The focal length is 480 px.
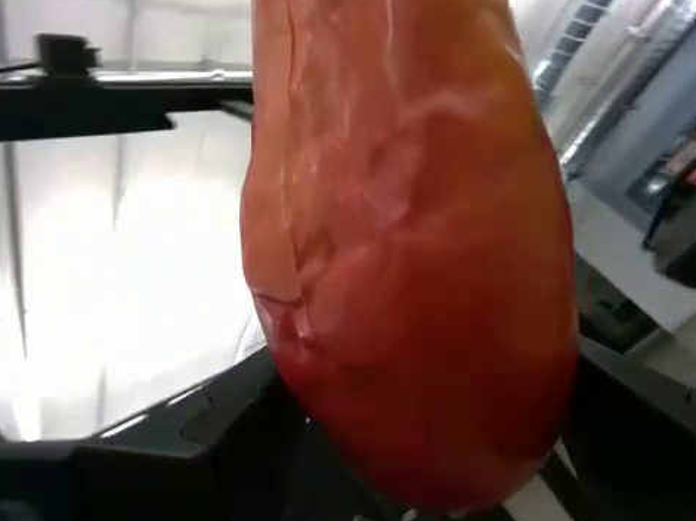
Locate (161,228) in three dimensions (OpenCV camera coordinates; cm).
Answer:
(-103.5, -18.2, 273.5)

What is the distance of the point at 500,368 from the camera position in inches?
2.88

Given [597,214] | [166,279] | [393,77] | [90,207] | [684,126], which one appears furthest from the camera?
[597,214]

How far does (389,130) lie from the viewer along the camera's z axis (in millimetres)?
69

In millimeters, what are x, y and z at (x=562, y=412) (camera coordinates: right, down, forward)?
(37, 27, 81)

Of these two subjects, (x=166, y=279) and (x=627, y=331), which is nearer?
(x=166, y=279)

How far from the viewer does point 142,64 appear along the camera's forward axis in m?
2.05

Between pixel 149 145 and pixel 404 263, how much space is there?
99.98 inches

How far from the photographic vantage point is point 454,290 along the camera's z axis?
0.07 m

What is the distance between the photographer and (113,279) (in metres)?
2.71

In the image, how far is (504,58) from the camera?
6.9 centimetres

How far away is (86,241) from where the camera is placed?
7.951ft

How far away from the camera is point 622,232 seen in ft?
15.27

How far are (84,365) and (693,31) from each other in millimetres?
5354

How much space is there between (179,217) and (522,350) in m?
2.90

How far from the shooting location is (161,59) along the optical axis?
6.881 ft

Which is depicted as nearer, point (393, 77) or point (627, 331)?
point (393, 77)

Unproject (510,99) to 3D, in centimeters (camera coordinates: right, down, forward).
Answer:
(2.4, -2.4, 6.9)

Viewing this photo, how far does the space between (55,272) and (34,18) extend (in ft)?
3.89

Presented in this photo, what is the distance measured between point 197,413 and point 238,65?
2572 millimetres

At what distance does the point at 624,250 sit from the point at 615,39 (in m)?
2.02

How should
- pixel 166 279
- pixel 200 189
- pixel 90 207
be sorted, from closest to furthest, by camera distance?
1. pixel 90 207
2. pixel 200 189
3. pixel 166 279
